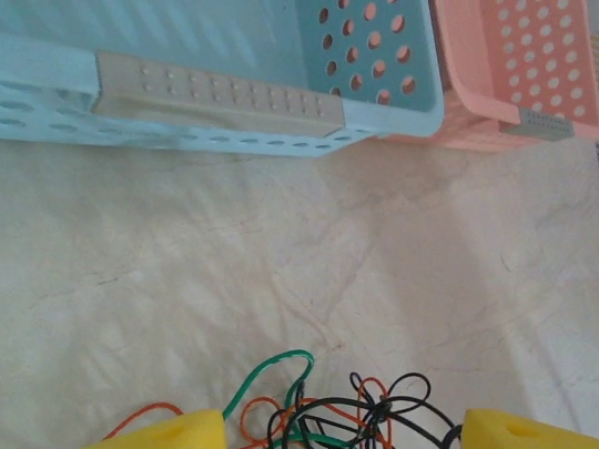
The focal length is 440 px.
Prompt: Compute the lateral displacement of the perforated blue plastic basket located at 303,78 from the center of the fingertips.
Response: Close to 0.8 in left.

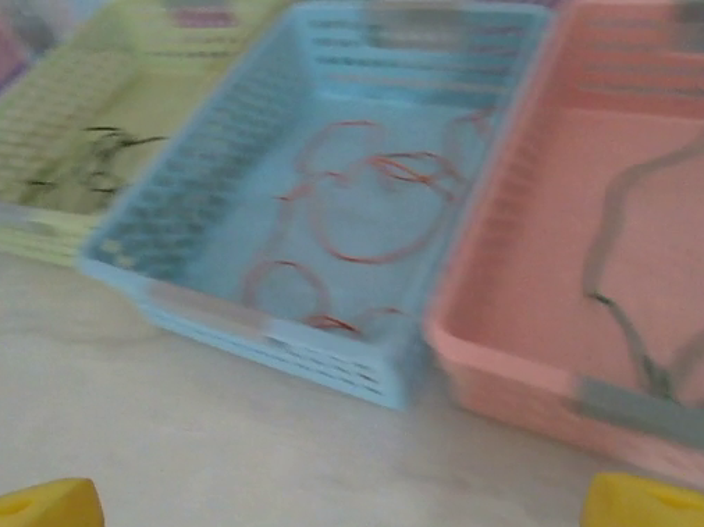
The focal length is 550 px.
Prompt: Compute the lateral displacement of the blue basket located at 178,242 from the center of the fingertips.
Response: Close to 4.5 in left.

